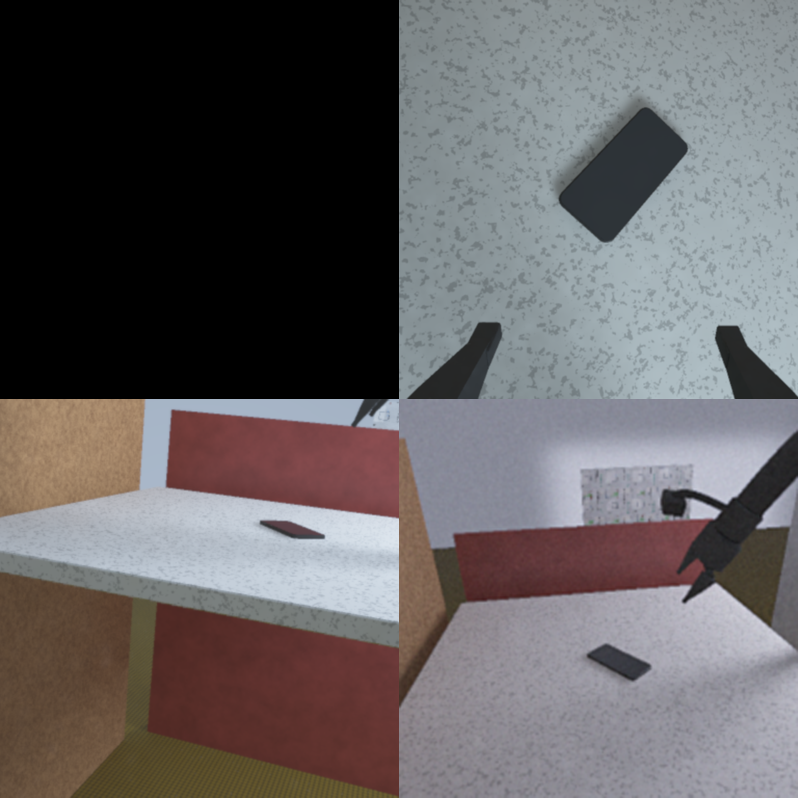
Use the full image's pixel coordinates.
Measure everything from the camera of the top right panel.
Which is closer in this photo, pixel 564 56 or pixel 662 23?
pixel 564 56

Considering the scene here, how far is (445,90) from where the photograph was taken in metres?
0.358

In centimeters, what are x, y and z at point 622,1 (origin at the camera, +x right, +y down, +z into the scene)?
(2.8, -23.2, 41.2)

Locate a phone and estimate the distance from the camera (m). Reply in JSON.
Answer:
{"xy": [623, 175], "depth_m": 0.369}

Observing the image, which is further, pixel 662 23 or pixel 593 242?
pixel 662 23

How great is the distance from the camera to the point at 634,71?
1.314 feet

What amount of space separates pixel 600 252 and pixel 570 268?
0.034 meters

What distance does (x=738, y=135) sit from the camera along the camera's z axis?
41.3 centimetres

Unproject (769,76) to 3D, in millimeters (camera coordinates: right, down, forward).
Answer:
(219, -157, 435)

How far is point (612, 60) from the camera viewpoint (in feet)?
1.303

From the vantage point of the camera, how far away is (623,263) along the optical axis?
1.189 ft

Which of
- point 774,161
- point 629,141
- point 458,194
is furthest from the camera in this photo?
point 774,161

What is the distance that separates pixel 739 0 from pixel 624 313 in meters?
0.417

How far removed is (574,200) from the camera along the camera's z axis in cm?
35.5

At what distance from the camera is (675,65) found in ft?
1.350

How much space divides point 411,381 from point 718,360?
29.1 centimetres

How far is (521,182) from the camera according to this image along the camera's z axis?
35.7cm

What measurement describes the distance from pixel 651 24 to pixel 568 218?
0.251 metres
